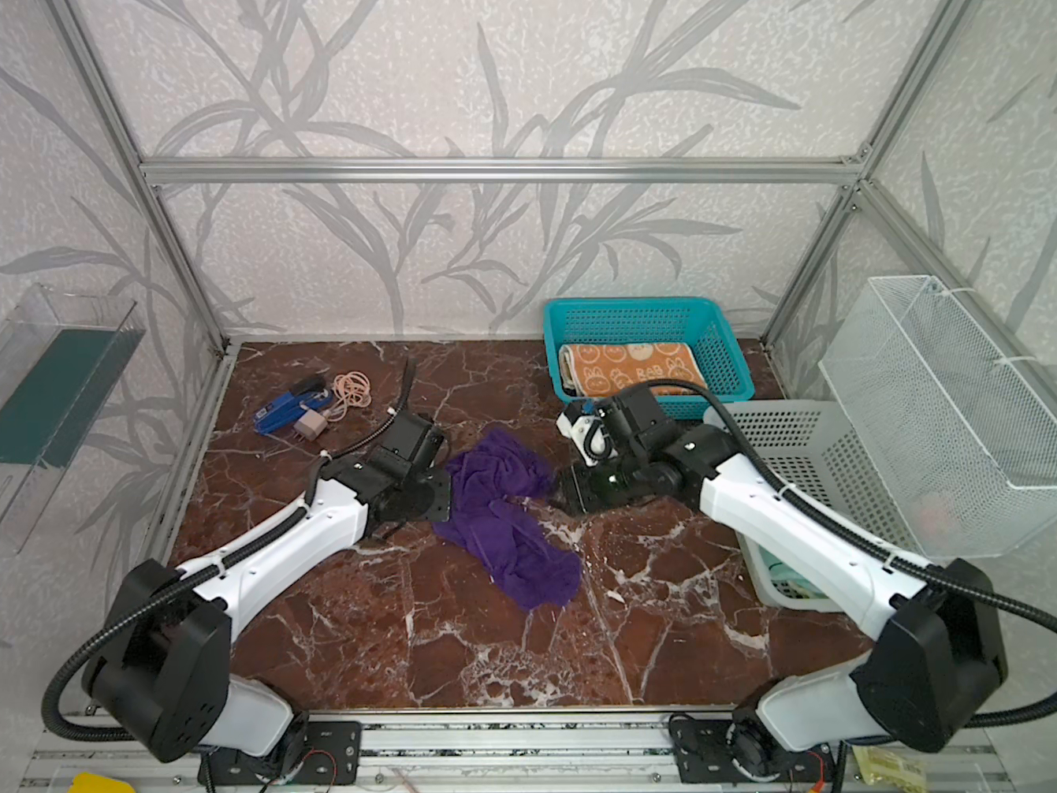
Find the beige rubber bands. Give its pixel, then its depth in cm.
(351, 389), 114.8 cm
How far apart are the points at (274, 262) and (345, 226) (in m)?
0.17
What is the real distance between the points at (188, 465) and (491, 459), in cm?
56.1
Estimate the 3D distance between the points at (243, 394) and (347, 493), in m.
0.67
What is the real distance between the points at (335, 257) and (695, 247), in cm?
70.1
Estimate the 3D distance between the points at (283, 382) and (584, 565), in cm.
68.3
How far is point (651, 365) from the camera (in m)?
1.18
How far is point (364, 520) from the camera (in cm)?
59.2
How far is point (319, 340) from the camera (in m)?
1.27
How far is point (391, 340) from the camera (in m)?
1.25
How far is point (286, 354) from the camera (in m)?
1.24
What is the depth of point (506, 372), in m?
1.20
